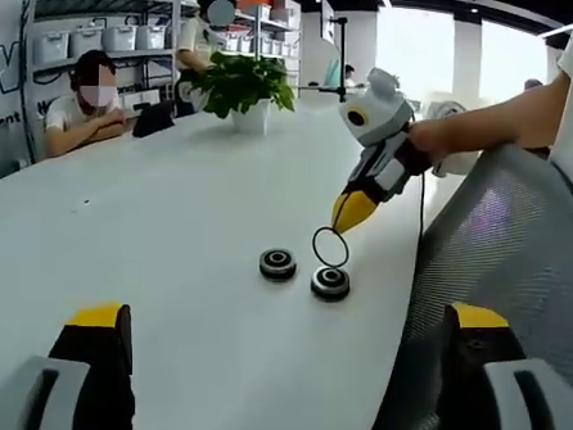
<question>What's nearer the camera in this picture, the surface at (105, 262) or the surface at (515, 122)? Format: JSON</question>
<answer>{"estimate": "surface at (515, 122)"}</answer>
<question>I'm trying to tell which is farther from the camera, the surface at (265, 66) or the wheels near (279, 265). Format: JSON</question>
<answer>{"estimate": "surface at (265, 66)"}</answer>
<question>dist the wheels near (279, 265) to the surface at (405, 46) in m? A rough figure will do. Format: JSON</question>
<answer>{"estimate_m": 5.92}</answer>
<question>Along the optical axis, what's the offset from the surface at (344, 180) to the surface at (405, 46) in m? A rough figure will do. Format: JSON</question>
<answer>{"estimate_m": 3.84}</answer>
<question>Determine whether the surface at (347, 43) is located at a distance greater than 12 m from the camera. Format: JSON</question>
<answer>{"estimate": false}</answer>
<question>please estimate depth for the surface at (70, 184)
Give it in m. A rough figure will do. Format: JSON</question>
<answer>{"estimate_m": 0.53}</answer>
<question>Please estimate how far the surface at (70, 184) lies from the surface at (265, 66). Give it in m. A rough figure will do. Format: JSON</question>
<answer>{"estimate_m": 0.74}</answer>
